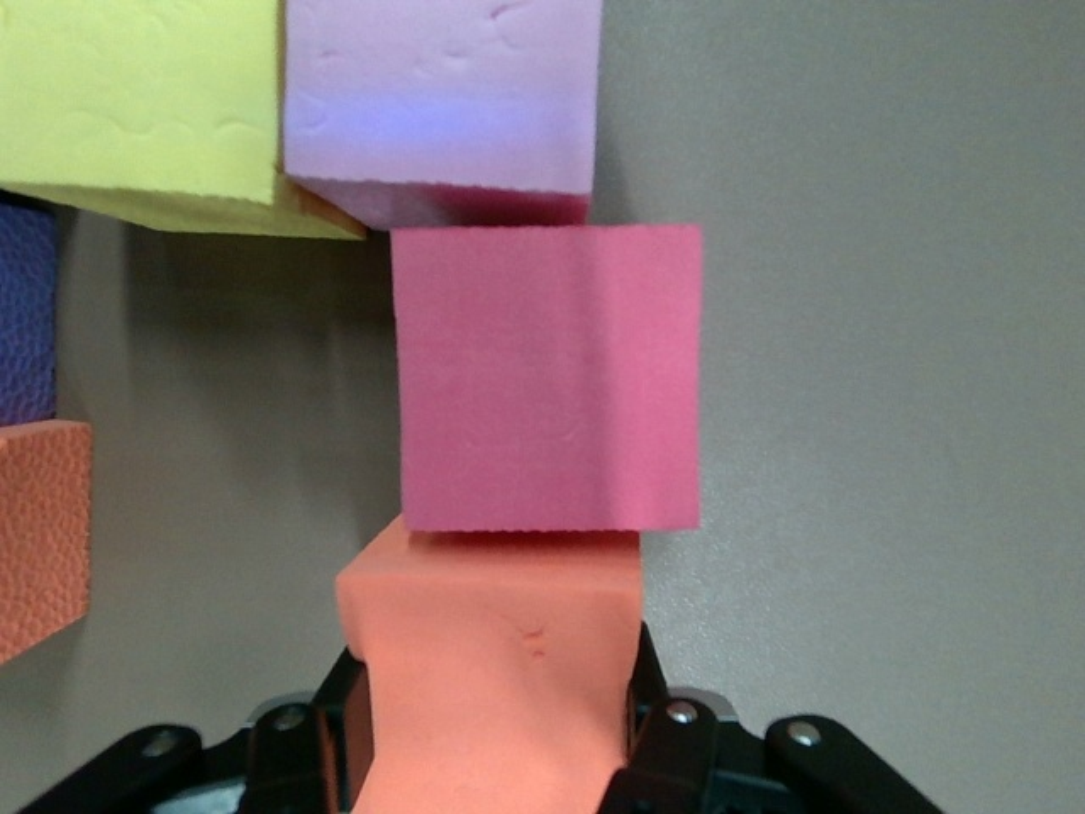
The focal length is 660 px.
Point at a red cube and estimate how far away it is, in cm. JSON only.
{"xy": [546, 379], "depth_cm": 12.7}
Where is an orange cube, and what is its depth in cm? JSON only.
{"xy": [494, 680], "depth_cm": 12.8}
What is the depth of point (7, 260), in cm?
17.1
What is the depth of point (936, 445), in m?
0.19
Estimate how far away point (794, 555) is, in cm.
19.1
